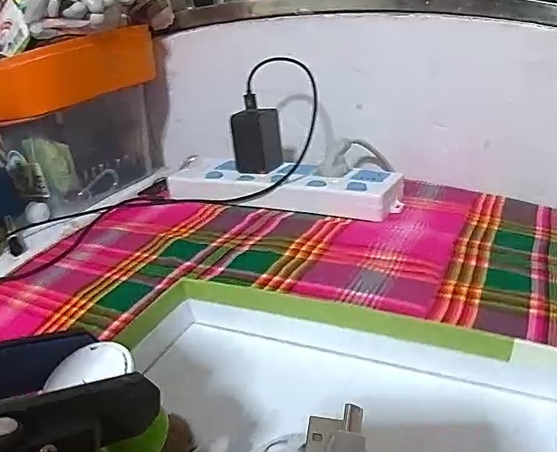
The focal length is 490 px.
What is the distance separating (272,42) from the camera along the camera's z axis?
1.861 feet

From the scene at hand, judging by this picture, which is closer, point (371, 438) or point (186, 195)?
point (371, 438)

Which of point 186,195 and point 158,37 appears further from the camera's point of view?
point 158,37

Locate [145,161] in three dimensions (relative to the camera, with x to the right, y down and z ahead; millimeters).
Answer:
(-186, -98, 670)

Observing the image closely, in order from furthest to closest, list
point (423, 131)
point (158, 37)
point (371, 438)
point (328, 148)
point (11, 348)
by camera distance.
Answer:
point (158, 37), point (328, 148), point (423, 131), point (371, 438), point (11, 348)

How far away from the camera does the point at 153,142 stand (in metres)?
0.705

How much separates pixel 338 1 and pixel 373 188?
9.20 inches

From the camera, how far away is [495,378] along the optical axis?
0.231 meters

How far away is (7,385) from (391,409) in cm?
18.2

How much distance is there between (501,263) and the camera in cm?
36.6

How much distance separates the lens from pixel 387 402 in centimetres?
23.6

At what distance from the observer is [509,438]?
20.2 centimetres

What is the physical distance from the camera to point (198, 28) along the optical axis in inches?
23.92

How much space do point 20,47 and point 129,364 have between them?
49.8 centimetres

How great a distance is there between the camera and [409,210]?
0.467 metres

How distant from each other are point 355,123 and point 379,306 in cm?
29.5

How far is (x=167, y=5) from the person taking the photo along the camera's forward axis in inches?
23.57

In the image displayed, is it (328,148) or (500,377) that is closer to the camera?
(500,377)

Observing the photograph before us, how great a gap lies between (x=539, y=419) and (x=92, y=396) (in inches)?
8.40

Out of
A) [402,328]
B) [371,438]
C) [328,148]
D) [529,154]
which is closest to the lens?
[371,438]

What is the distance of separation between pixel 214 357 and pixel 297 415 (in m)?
0.072

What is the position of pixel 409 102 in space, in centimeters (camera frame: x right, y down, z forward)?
(13.9, -14.2, 51.7)

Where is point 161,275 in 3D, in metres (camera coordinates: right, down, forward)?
(-0.097, 0.038, 0.395)
